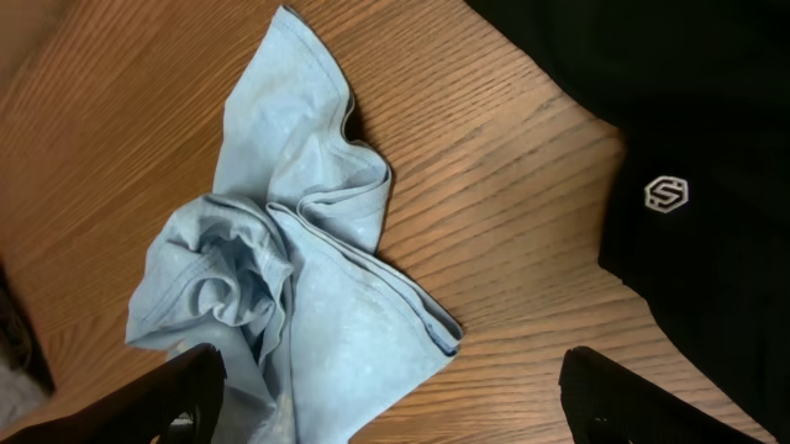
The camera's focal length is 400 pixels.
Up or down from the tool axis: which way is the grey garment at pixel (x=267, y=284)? down
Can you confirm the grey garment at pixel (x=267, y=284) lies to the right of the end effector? no
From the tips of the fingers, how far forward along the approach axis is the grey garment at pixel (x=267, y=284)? about 17.0 centimetres
